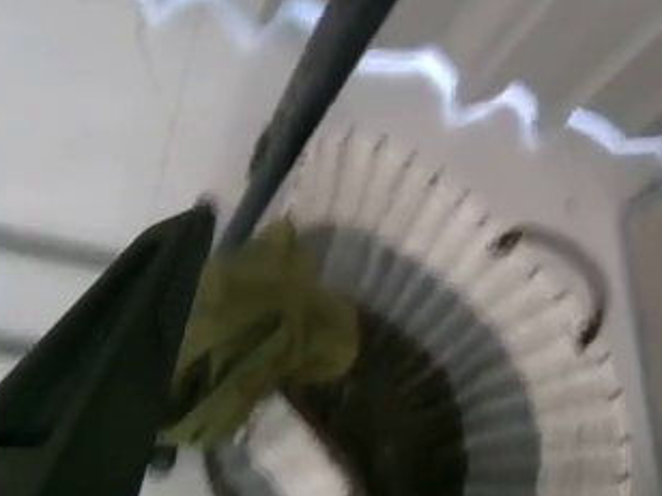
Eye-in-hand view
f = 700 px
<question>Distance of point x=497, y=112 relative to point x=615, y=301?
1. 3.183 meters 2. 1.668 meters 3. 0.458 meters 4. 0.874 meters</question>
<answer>3</answer>
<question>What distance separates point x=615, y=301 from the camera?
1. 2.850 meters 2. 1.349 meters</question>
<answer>2</answer>
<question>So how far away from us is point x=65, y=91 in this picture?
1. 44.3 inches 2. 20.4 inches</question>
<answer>1</answer>
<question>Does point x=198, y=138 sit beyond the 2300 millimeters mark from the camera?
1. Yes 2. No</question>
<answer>2</answer>
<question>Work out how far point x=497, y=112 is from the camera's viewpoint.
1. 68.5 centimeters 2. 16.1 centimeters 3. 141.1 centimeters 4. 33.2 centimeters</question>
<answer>3</answer>
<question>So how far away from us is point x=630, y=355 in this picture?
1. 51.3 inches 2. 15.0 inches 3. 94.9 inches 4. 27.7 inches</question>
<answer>1</answer>
